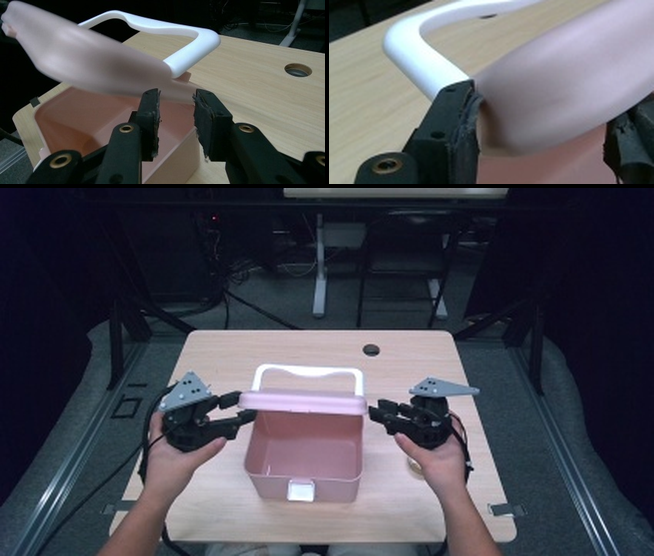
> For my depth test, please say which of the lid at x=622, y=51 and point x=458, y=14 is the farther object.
point x=458, y=14
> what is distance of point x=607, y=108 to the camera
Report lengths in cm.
roughly 8.4cm
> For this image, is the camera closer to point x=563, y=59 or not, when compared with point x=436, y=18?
yes
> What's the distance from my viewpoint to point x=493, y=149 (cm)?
roughly 9.6cm
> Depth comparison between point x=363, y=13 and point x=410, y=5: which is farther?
point x=410, y=5
